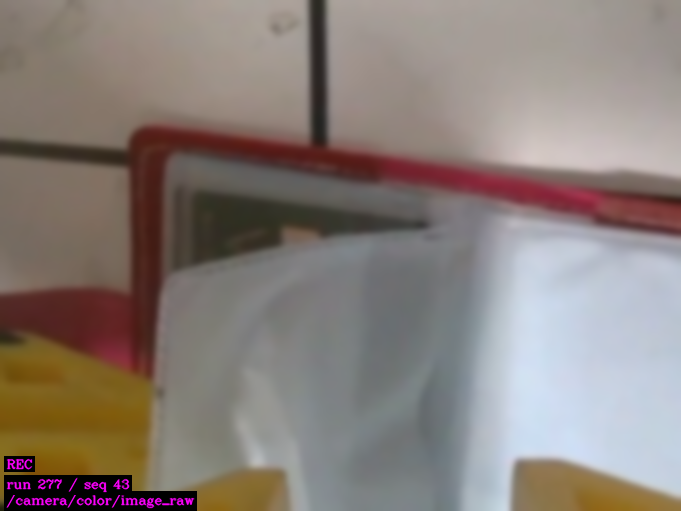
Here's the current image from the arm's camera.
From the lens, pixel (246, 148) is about 19 cm away.
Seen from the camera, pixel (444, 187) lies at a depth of 17 cm.
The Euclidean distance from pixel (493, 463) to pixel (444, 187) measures 5 cm.
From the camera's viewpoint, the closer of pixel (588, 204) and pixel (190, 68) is pixel (588, 204).
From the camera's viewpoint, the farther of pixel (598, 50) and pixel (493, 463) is pixel (493, 463).
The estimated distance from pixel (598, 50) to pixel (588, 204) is 3 cm.
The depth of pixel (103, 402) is 16 cm.
